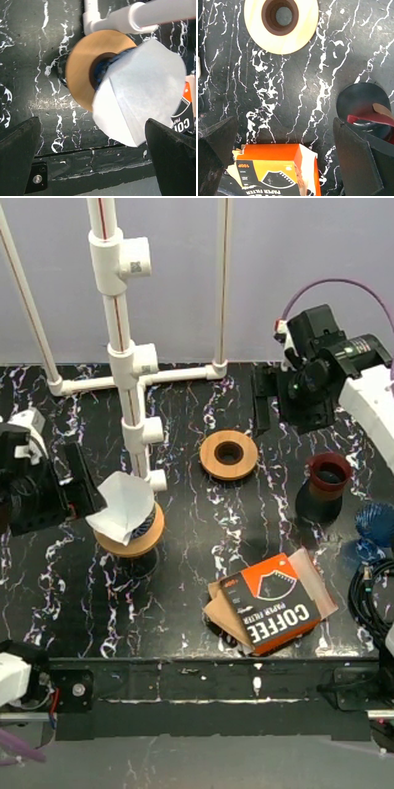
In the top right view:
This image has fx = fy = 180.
Query: Find the left/right offset of the dark red-rimmed cup at [373, 114] relative to the tips of the gripper. Tell me briefly.
Result: That's 0.109 m to the right.
Query: Find the left/right offset of the orange filter box at [277, 167] relative to the tips of the gripper. Tell me briefly.
Result: That's 0.024 m to the left.
Query: what depth is the orange filter box at [277, 167] at
Tell me briefly.
Result: Around 0.353 m.
Query: Report the distance the dark red-rimmed cup at [373, 114] lies ahead of the fingertips along the gripper's heading. Tell me briefly.
Result: That'd be 0.045 m.
